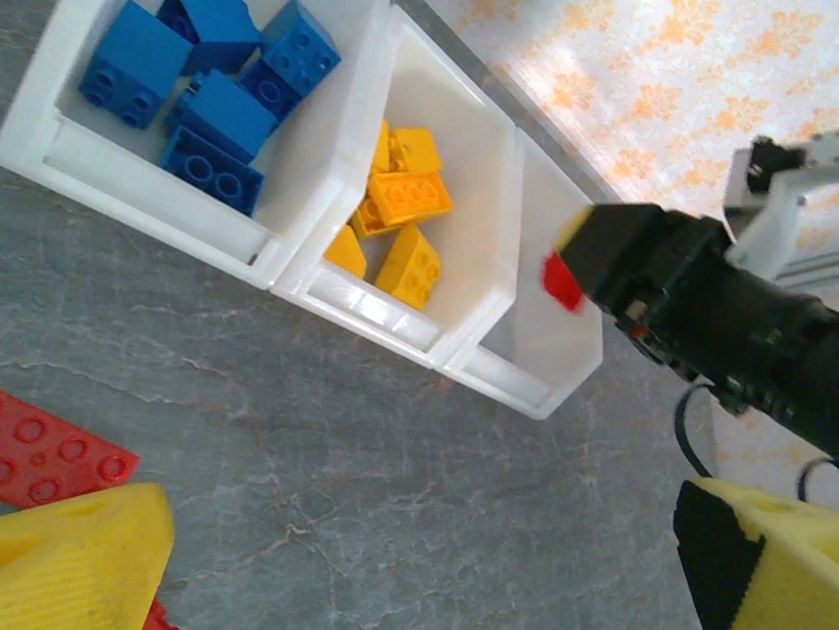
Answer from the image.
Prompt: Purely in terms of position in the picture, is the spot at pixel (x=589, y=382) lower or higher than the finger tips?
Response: Higher

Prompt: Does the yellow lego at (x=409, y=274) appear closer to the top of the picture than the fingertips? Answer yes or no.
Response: Yes

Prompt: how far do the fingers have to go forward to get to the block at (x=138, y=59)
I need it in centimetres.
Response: 19.0 centimetres

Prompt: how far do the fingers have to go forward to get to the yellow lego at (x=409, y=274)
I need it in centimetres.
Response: 23.4 centimetres

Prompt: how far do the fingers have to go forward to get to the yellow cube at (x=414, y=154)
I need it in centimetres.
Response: 29.8 centimetres

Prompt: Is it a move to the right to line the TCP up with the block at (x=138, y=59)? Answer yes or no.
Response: No

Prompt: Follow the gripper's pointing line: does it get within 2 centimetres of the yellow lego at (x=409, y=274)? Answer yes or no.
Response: No

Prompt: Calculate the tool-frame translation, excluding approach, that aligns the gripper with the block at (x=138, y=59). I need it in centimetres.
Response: Left 13.0 centimetres, up 7.6 centimetres

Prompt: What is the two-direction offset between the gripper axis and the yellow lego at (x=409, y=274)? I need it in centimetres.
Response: Left 0.7 centimetres, down 4.6 centimetres

